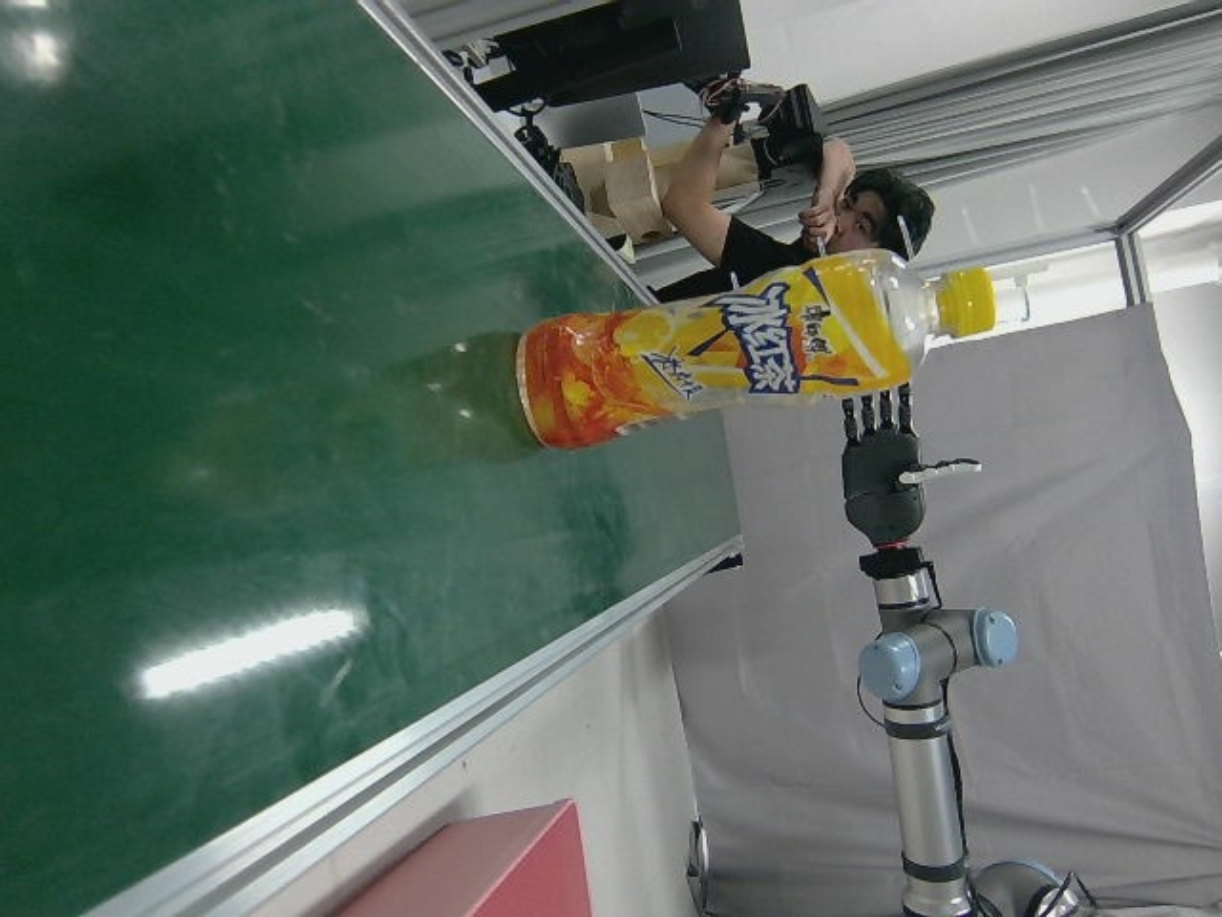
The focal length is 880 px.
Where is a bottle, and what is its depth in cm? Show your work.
Position in the image: (842, 325)
Endpoints: (746, 287), (768, 403)
Span in the image = sqrt((768 - 746)**2 + (403 - 287)**2) = 118 px
Real span ~ 5.6 cm
Distance = focal length * real span / span in the image = 880 * 5.6 / 118 = 41.8 cm
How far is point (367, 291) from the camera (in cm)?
28.7
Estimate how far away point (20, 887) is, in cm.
13.8
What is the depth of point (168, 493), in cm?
18.3
